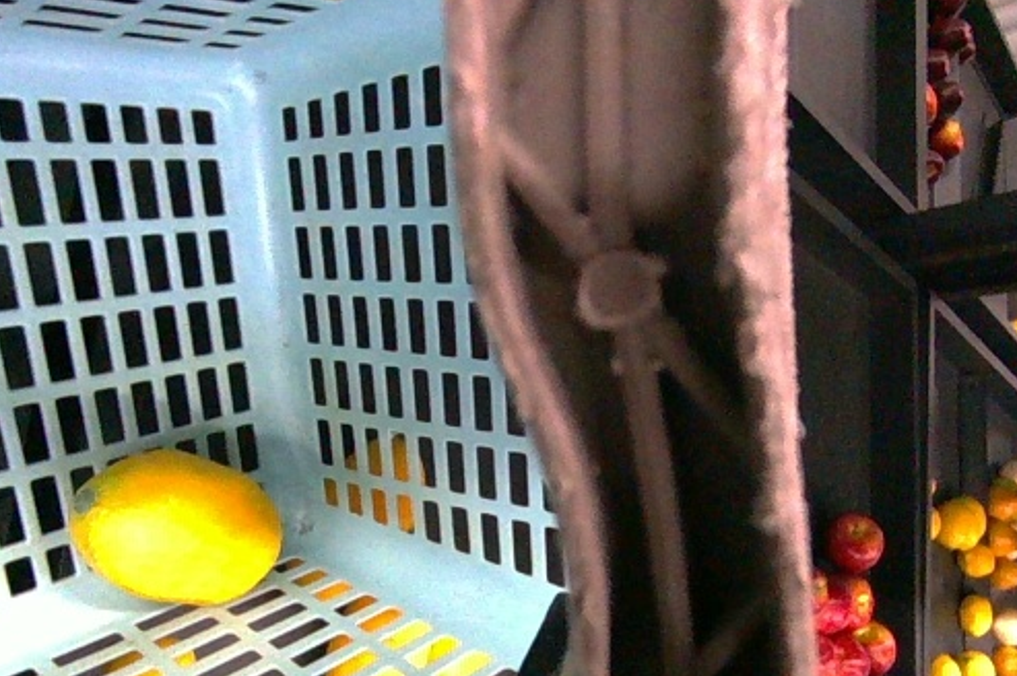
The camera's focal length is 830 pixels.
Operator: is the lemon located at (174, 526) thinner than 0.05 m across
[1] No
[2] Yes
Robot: 1
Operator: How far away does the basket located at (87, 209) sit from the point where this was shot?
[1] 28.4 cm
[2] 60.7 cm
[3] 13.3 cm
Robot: 1
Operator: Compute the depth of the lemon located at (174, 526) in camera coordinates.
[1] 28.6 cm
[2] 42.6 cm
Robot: 1
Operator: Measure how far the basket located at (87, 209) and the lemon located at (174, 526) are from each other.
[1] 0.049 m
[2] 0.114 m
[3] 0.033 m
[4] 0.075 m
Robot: 2
